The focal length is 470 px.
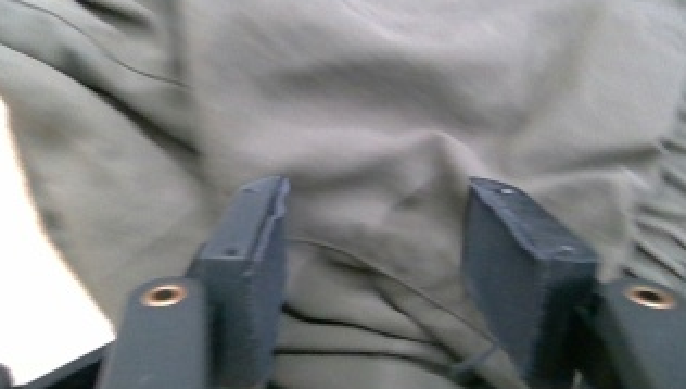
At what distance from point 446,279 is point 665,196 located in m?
0.105

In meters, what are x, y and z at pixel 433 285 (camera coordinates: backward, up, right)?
(-0.124, -0.024, 0.024)

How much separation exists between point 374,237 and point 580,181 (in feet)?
0.276

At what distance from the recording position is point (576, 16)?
0.618 feet

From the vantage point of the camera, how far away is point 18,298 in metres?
0.127

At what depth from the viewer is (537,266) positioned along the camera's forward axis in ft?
0.234

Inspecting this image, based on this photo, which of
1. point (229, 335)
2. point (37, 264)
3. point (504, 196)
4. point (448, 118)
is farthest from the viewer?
point (448, 118)

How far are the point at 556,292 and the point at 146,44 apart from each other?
0.138m

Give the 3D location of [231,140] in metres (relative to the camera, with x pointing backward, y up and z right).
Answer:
(-0.131, 0.015, -0.031)

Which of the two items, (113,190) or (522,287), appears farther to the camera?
(113,190)

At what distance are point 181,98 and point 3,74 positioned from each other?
0.171 ft

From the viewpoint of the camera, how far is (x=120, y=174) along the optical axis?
0.422ft

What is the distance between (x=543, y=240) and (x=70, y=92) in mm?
135

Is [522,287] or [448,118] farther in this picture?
[448,118]

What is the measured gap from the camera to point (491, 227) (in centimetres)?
8.8

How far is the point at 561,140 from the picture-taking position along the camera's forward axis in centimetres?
17.1

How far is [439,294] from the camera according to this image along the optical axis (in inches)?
4.84

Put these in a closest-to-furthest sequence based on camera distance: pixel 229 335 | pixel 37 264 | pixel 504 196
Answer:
pixel 229 335 → pixel 504 196 → pixel 37 264

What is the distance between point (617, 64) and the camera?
179 mm

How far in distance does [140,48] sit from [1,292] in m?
0.081

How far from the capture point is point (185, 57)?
5.50 inches

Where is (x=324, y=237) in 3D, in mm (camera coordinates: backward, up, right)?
(-130, -12, -5)

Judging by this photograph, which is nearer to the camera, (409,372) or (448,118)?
(409,372)
